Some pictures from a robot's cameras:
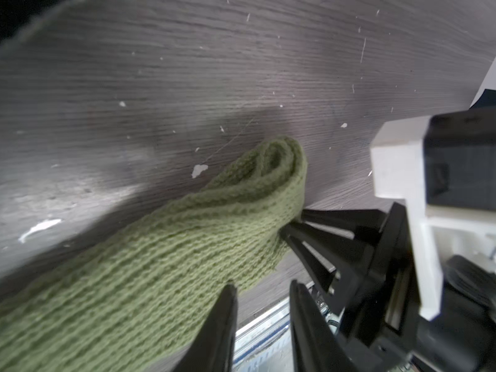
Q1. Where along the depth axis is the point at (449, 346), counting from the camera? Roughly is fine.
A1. approximately 104mm

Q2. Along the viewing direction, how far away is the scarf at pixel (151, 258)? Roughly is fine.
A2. approximately 120mm

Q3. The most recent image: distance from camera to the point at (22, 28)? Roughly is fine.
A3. approximately 72mm

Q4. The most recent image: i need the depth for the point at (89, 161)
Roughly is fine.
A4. approximately 99mm

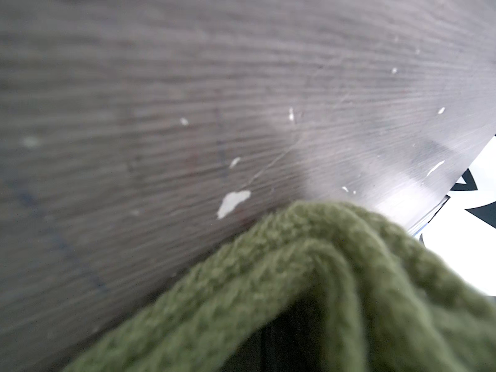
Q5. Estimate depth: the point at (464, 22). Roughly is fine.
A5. approximately 74mm

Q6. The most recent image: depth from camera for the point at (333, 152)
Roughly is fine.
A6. approximately 75mm

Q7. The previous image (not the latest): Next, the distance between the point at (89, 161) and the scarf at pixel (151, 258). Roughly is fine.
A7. approximately 55mm

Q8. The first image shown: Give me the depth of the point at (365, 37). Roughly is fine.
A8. approximately 151mm

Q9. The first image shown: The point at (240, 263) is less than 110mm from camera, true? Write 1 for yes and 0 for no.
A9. 0

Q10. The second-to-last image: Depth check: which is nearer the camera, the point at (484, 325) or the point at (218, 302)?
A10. the point at (218, 302)

